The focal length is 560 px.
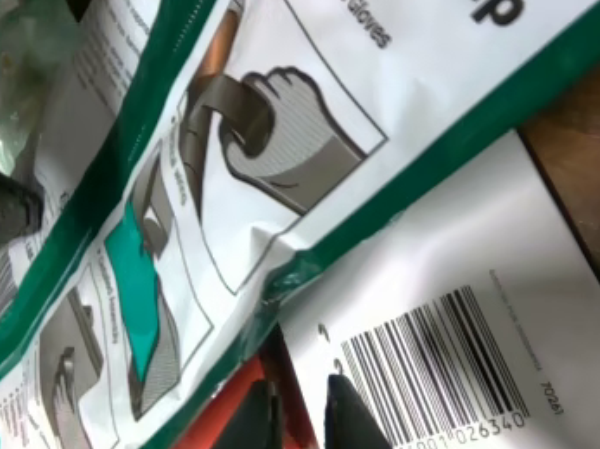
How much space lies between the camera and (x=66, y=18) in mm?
213

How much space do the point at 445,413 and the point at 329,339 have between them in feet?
0.10

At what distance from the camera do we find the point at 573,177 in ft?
0.31

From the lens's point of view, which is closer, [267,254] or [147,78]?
[267,254]

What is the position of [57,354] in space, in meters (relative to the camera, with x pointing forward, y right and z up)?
(0.189, -0.082, -0.044)

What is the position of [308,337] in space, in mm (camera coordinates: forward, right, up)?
(134, 2, -27)

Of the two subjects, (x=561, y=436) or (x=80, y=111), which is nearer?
(x=561, y=436)

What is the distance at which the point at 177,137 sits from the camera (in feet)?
0.46

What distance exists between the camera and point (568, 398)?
0.10 m

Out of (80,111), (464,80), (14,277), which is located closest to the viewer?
(464,80)

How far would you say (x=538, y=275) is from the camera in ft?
0.33

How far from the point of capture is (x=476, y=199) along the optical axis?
0.11m

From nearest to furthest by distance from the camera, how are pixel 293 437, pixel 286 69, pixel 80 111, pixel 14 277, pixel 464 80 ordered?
pixel 464 80, pixel 286 69, pixel 293 437, pixel 80 111, pixel 14 277

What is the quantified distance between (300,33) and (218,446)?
0.08 m

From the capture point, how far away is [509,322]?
0.340ft

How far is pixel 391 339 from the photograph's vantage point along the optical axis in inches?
4.69

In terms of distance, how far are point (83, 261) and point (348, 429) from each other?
0.427ft

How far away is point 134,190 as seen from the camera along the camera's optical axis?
0.16m

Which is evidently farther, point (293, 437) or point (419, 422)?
point (293, 437)

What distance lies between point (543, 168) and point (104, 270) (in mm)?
125

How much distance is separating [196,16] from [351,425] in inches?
4.16

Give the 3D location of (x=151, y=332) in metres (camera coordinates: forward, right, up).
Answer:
(0.150, -0.040, -0.029)

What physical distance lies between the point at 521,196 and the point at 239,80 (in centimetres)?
6.3
